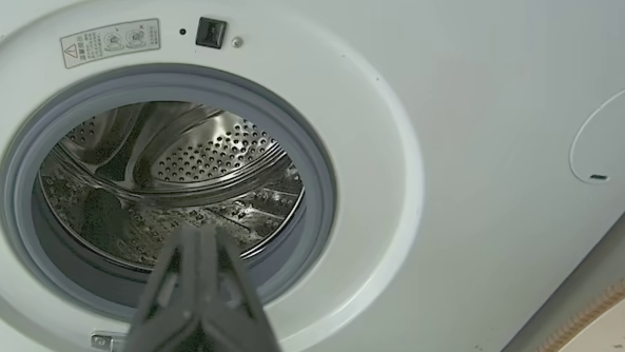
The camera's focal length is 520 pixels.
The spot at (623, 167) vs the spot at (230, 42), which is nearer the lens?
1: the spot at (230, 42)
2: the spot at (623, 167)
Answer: 1
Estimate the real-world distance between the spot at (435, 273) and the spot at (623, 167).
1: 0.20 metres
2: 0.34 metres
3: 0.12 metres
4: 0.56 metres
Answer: 1
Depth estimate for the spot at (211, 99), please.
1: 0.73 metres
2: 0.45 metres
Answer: 2
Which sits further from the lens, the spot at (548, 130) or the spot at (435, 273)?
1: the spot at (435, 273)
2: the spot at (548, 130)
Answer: 1
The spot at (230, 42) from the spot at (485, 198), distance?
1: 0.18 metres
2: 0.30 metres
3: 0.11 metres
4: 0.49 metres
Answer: 2
